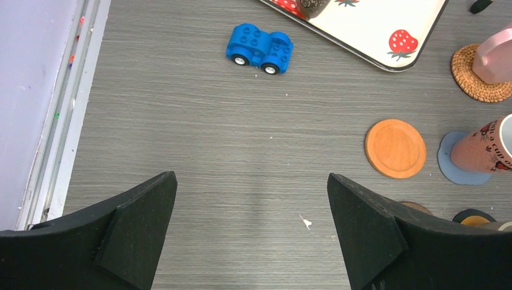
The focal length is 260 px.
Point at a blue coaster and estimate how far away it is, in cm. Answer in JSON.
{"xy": [459, 176], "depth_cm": 37.6}
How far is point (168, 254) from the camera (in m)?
0.329
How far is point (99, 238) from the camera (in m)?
0.076
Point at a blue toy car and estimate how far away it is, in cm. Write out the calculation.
Location: (258, 48)
Opposite edges: (230, 40), (290, 57)
Apparent span = √((290 − 230)² + (57 − 40)²) = 62 px
Physical span ≈ 9.3 cm
Distance = focal length × physical span ÷ apparent span = 260 × 9.3 ÷ 62 = 39.0 cm
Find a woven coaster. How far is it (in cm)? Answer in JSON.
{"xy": [488, 93], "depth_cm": 41.2}
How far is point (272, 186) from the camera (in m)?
0.359
